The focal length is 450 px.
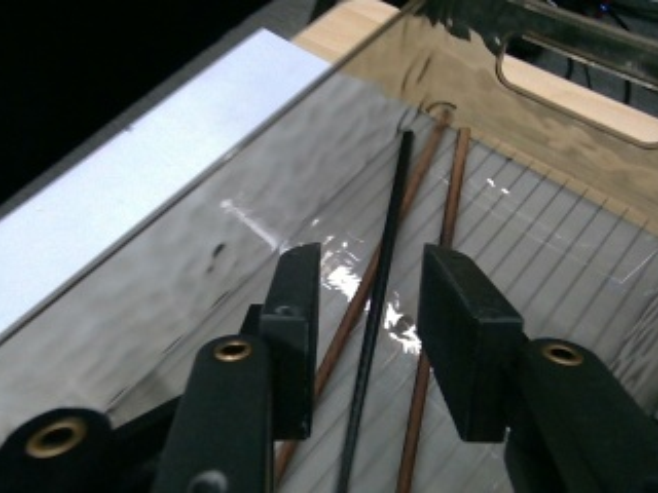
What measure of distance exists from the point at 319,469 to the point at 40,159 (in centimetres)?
105.4

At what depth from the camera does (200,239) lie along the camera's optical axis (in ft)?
0.599

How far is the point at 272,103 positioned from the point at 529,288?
0.620 ft

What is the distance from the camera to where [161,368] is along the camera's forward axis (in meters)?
0.205

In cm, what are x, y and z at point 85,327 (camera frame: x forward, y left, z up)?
(16.1, 8.9, -3.0)

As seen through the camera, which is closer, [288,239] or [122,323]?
[122,323]

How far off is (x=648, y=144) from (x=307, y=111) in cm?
15.2

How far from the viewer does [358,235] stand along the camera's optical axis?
0.227 m

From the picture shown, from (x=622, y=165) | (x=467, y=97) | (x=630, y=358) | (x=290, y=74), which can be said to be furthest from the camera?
(x=290, y=74)

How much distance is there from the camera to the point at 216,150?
0.274 metres

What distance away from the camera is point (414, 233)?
0.736ft

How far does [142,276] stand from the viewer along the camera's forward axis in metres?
0.170

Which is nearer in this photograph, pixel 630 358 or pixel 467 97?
pixel 630 358

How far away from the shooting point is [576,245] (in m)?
0.212

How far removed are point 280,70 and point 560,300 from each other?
222mm

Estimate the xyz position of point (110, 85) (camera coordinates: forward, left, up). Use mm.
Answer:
(1003, 496, 366)

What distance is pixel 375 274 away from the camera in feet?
0.704
